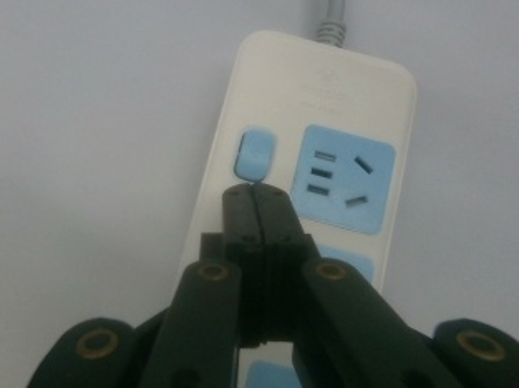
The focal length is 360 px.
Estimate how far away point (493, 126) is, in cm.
16.6
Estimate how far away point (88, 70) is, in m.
0.163
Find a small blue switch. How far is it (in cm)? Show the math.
Pixel: (254, 153)
Endpoints: (248, 179), (261, 129)
Span in the image = √((261 − 248)² + (179 − 129)²) = 52 px
Physical span ≈ 1.9 cm
Distance from the camera = focal length × physical span ÷ span in the image = 360 × 1.9 ÷ 52 = 13.2 cm
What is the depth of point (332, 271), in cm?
7.2
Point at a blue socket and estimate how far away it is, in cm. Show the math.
Pixel: (344, 178)
Endpoints: (295, 168), (388, 191)
Span in the image = √((388 − 295)² + (191 − 168)²) = 96 px
Physical span ≈ 3.4 cm
Distance from the camera = focal length × physical span ÷ span in the image = 360 × 3.4 ÷ 96 = 12.8 cm
